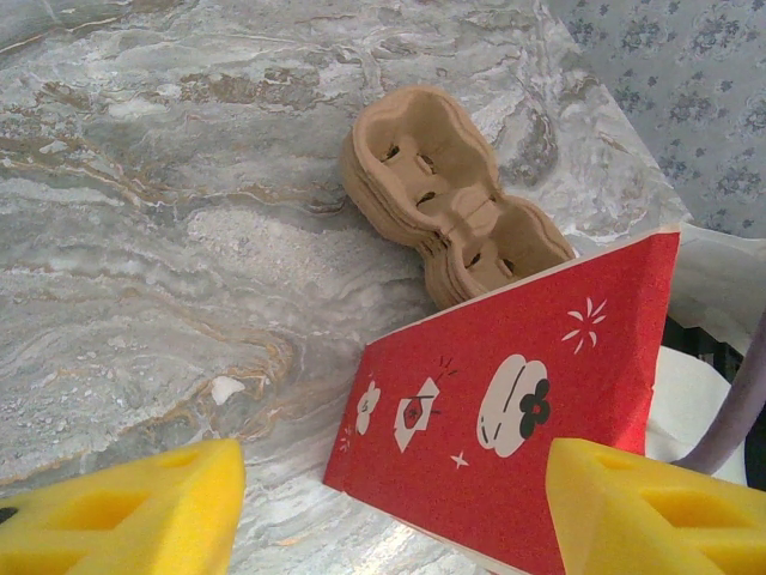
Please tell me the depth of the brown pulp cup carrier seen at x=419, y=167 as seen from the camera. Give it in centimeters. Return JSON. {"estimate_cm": 39.0}
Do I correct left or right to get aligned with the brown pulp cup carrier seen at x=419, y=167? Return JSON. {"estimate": "right"}
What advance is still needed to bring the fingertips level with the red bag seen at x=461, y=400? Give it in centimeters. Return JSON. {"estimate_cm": 9.8}
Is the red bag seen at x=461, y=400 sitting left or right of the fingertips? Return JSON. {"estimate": "right"}
